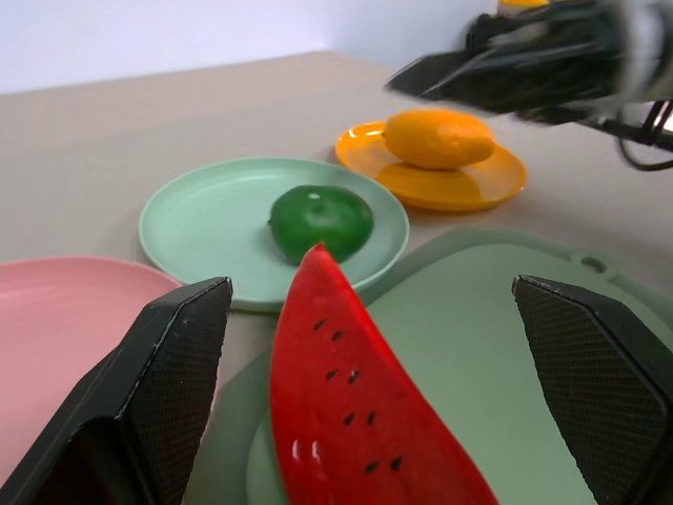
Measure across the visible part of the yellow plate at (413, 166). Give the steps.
Real size ≈ 18.5 cm
Endpoints: (335, 151), (522, 189)
Apparent size = sqrt((522 - 335)^2 + (189 - 151)^2) = 191 px
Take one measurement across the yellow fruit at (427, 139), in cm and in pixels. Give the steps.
Real size ≈ 10.7 cm
Endpoints: (385, 139), (493, 139)
Apparent size = 493 - 385 = 108 px
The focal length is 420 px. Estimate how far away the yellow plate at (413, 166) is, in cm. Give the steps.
Distance from the camera = focal length * real size / apparent size = 420 * 18.5 / 191 = 40.7 cm
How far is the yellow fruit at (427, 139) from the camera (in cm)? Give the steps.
Distance from the camera = focal length * real size / apparent size = 420 * 10.7 / 108 = 41.6 cm
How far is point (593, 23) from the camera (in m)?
0.199
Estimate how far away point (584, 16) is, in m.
0.201
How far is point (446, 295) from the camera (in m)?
0.272
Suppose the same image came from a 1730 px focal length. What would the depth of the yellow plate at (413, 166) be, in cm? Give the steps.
Distance from the camera = focal length * real size / apparent size = 1730 * 18.5 / 191 = 167.6 cm
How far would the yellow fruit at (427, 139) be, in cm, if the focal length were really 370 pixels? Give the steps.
Distance from the camera = focal length * real size / apparent size = 370 * 10.7 / 108 = 36.7 cm
